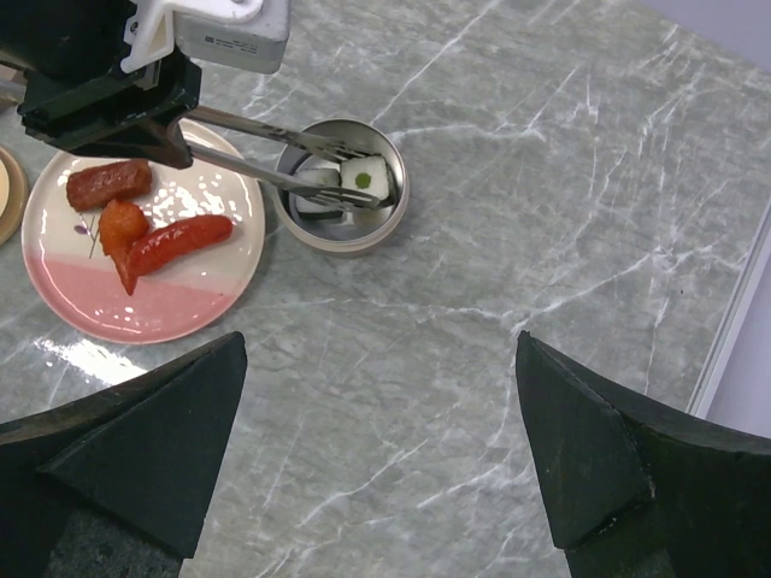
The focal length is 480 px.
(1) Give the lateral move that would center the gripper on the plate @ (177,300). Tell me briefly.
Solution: 18.7 cm left to line up with the plate @ (177,300).
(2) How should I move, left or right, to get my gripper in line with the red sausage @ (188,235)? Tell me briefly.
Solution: Confirmed: left.
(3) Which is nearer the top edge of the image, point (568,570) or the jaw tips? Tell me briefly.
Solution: The jaw tips are nearer the top of the image than point (568,570).
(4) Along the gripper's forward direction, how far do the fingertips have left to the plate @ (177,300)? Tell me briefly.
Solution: Close to 17.3 cm.
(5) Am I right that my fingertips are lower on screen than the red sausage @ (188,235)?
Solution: Yes.
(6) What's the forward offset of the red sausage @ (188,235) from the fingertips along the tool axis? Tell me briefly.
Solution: 20.7 cm ahead.
